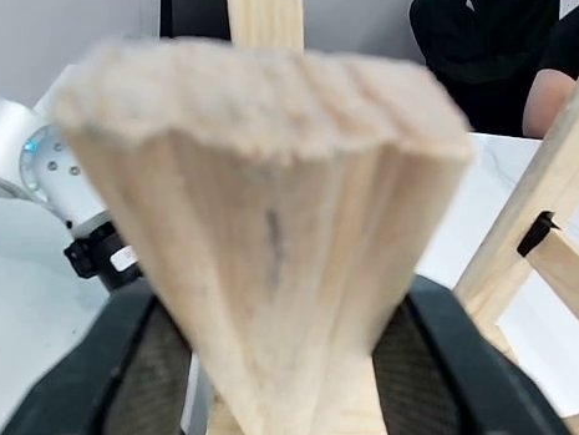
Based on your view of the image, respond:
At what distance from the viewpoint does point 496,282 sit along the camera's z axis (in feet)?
0.832

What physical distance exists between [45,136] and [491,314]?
1.019 feet

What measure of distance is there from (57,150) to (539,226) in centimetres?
28.4

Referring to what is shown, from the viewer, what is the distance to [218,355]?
3.08 inches

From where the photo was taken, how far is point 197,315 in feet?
0.221

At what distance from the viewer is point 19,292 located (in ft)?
0.918

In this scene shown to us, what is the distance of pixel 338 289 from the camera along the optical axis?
0.064m

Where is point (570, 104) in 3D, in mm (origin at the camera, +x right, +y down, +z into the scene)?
(141, -56, 208)

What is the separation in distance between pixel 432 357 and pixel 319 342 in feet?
0.074

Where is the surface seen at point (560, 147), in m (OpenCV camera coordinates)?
(0.141, -0.035, 0.213)

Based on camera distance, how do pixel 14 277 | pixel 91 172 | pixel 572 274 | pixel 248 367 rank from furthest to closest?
pixel 14 277, pixel 572 274, pixel 248 367, pixel 91 172

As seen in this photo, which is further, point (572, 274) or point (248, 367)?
point (572, 274)

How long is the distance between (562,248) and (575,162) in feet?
0.152

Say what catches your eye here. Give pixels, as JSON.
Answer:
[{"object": "pale wooden stool leg", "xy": [260, 233]}]

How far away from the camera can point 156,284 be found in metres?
0.063

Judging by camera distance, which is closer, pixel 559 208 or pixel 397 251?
pixel 397 251

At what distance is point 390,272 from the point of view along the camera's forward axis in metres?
0.064

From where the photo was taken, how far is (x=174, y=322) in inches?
2.85
